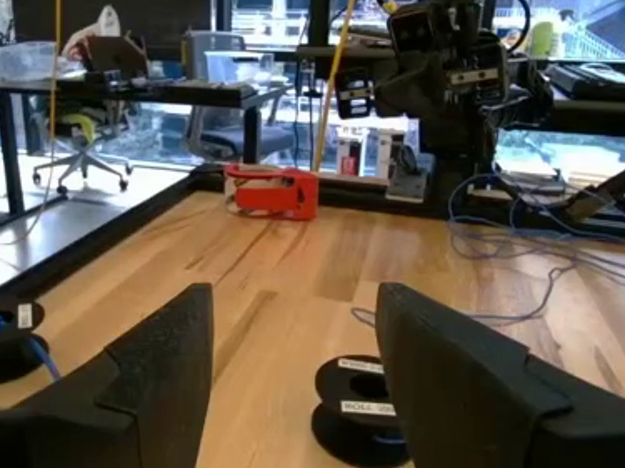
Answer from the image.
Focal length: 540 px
> is the spot at 209,52 behind the spot at 622,217 depth-wise
yep
> is the spot at 287,87 behind the spot at 564,192 depth-wise
yep
> is the spot at 524,310 behind the spot at 234,10 depth-wise
nope
> Estimate the distance that separates the spot at 622,217 and the spot at 524,310. I need it in cm.
About 31.5 cm, straight-line.
> Tell me how far into the scene the spot at 307,423 sits, measured from the camera. I need it in cm.
Close to 35.4 cm.
> How far apart, point to point, are the spot at 287,87 and the spot at 564,192 in cm?
Best guess: 195.3 cm.
